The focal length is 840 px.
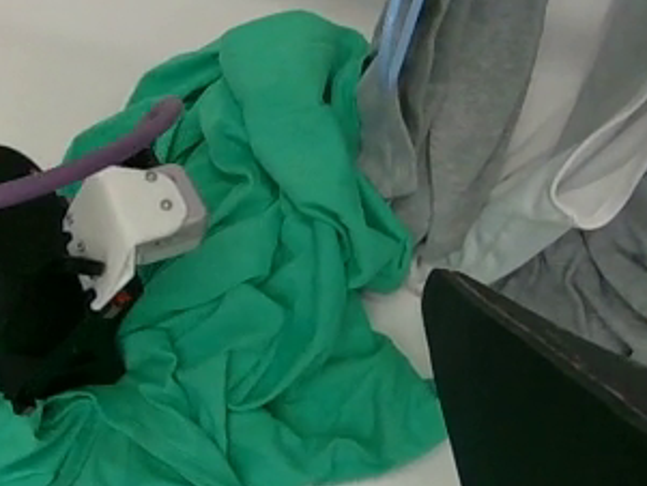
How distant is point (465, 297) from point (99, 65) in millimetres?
566

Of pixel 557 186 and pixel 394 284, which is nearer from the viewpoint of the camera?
pixel 557 186

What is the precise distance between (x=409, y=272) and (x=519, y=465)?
0.446 metres

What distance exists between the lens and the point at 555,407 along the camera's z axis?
10.5 cm

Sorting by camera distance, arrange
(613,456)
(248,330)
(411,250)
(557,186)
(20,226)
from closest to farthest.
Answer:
1. (613,456)
2. (20,226)
3. (557,186)
4. (248,330)
5. (411,250)

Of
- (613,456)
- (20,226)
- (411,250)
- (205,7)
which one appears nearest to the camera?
(613,456)

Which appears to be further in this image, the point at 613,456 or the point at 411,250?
the point at 411,250

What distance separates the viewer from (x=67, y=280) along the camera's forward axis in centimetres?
40.6

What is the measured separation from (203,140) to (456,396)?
17.16 inches

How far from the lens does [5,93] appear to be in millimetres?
634

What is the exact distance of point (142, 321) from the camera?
0.512 meters

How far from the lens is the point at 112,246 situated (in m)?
0.392

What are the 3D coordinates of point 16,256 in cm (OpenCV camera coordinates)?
(-12.6, 0.6, 33.0)

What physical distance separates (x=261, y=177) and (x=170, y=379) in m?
0.136

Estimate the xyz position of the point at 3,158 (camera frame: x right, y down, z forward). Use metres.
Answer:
(-0.131, -0.035, 0.328)

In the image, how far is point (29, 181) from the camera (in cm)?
31.5

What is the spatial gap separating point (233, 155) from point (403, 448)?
20.2cm

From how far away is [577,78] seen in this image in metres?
0.638

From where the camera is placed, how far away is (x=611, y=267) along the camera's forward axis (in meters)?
0.538

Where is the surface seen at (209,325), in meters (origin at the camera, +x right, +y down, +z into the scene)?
(-0.068, 0.049, 0.499)

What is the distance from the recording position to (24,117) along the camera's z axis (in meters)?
0.624

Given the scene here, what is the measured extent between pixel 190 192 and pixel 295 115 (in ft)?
0.398
